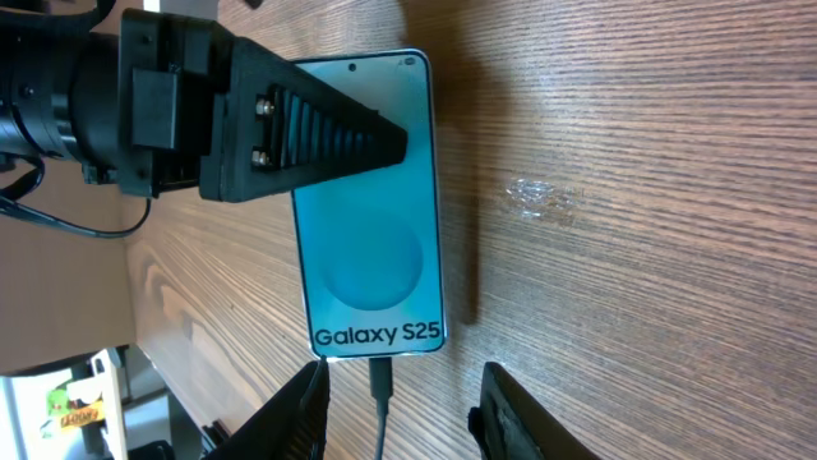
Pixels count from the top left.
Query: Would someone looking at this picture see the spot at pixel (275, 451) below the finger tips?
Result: yes
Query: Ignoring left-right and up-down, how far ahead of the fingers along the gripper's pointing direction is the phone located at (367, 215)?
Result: about 10.6 cm
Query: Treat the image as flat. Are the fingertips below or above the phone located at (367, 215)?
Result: below
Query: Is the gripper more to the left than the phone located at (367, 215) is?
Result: no
